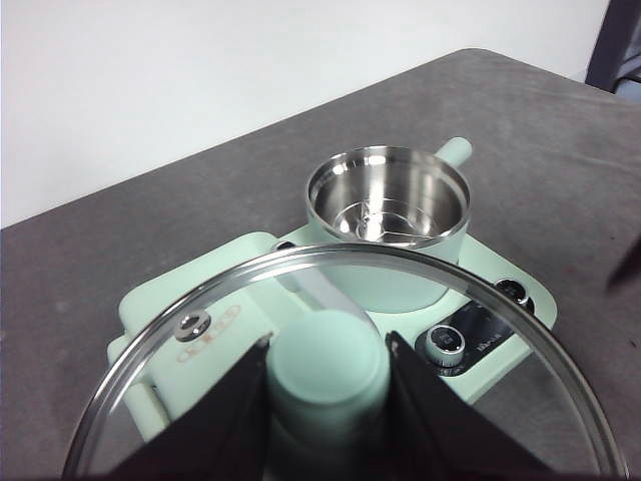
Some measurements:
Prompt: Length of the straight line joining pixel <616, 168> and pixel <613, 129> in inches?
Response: ~4.8 inches.

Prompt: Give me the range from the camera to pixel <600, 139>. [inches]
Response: ~29.3 inches.

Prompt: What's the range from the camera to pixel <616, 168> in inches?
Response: ~27.0 inches.

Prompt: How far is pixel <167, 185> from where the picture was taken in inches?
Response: ~27.3 inches.

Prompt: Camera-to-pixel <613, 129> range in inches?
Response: ~30.2 inches.

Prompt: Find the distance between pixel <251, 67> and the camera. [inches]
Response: ~29.0 inches.

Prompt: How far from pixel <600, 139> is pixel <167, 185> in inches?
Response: ~27.3 inches.

